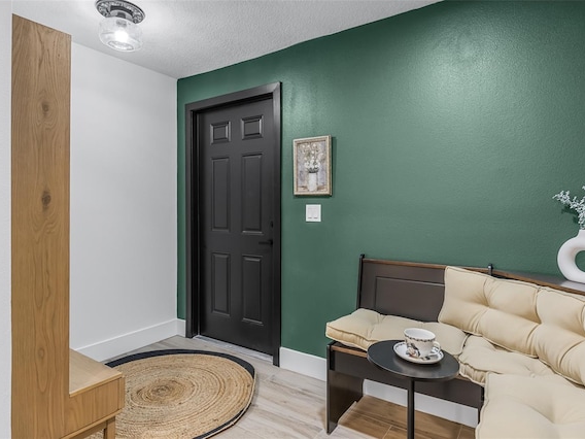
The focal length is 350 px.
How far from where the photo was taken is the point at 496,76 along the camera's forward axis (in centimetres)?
200

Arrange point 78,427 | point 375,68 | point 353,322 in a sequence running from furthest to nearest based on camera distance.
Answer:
point 375,68
point 353,322
point 78,427

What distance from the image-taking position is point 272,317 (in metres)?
2.94

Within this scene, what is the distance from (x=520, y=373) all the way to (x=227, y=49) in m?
2.90

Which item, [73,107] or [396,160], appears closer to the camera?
[396,160]

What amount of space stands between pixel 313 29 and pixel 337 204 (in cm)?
130

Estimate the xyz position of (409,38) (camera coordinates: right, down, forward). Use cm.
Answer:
(78, -120, 228)

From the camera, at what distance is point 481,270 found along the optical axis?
2.01 metres

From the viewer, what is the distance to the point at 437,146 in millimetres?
2201

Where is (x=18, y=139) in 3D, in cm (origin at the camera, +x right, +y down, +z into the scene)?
(-92, -27, 118)

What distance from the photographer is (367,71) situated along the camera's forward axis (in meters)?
2.46

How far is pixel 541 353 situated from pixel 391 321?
30.9 inches

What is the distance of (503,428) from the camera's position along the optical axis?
1068mm

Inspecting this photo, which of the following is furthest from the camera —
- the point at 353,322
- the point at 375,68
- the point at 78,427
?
the point at 375,68

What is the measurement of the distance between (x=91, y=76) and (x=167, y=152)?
885 mm

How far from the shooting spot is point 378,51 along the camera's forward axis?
2411 mm

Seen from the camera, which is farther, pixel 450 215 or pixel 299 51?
pixel 299 51

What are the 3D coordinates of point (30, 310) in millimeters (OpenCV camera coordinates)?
(-905, 315, 1213)

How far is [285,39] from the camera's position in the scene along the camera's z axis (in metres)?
2.69

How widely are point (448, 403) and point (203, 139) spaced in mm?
3009

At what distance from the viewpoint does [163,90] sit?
345 cm

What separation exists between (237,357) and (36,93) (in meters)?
2.47
